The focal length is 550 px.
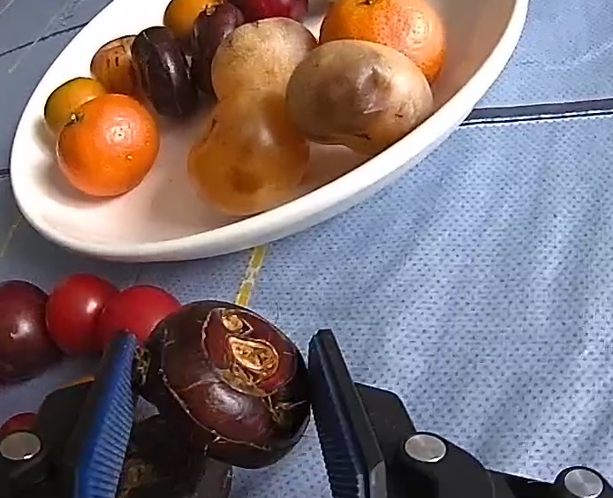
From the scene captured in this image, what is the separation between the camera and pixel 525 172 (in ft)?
0.570

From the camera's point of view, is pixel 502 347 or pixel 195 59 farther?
pixel 195 59

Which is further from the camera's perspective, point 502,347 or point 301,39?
point 301,39

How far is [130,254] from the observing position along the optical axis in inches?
6.47

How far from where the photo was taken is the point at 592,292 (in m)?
0.143

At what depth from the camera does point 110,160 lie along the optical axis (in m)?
0.208

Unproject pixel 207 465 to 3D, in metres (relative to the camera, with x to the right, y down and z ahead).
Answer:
(-0.025, 0.058, 0.135)

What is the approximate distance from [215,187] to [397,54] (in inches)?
2.82

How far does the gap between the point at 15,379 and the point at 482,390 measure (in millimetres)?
171

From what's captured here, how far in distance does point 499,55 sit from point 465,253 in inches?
2.47

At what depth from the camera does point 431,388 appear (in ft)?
0.485

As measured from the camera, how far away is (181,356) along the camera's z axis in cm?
10.9

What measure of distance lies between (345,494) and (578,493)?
3.8cm

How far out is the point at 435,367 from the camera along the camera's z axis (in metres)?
0.151

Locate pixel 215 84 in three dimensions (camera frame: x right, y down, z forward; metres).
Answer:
(-0.033, -0.062, 0.196)

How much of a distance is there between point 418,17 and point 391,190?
61 millimetres

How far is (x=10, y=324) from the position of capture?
179mm

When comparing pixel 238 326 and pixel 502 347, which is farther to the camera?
pixel 502 347

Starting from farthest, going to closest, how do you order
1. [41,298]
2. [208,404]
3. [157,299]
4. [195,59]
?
[195,59], [41,298], [157,299], [208,404]

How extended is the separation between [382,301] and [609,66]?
0.426ft

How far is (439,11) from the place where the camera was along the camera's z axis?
0.227 meters

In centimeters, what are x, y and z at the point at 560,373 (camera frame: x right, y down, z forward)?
(7.0, 3.4, 13.5)

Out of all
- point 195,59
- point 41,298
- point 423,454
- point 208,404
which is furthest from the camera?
point 195,59
